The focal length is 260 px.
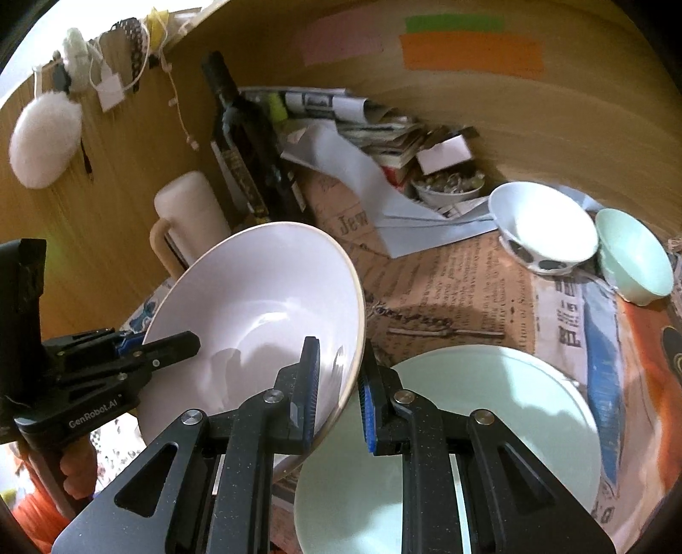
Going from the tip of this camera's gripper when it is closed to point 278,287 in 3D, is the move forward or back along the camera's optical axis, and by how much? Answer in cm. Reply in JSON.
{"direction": "forward", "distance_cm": 4.6}

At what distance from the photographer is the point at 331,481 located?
0.415ft

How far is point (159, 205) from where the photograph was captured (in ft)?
0.884

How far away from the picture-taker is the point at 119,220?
262 millimetres

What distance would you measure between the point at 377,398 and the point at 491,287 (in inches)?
8.23

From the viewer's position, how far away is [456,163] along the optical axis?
0.942ft

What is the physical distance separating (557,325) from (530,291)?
0.153ft

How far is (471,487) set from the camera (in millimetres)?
50

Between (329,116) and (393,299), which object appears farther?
(329,116)

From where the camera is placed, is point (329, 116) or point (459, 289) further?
point (329, 116)

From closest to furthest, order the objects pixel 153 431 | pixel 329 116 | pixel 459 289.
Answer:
pixel 153 431
pixel 459 289
pixel 329 116

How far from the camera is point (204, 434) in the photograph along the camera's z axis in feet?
0.205

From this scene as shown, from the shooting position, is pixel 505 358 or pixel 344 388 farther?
pixel 505 358

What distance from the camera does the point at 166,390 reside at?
136 mm

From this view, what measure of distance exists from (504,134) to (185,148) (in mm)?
461

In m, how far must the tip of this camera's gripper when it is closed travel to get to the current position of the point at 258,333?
0.073

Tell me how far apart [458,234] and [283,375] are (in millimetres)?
273

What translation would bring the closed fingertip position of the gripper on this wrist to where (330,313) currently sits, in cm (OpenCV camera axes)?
(-0.3, -1.8, 2.1)

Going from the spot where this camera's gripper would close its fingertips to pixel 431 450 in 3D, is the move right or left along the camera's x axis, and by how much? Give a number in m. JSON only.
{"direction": "right", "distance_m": 0.024}

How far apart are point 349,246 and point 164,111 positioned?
330mm

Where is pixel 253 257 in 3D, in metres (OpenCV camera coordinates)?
(-0.054, -0.017, 0.173)

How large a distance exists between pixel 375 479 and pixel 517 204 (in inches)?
13.13

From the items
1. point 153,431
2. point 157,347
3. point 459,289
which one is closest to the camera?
point 153,431

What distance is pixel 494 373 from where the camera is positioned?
143 mm

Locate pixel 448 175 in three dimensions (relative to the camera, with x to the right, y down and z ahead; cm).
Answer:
(15.3, -14.1, 30.5)

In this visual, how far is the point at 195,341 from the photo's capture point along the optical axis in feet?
0.534

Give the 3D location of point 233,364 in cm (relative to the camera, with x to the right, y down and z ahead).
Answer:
(-7.1, 5.8, 17.0)
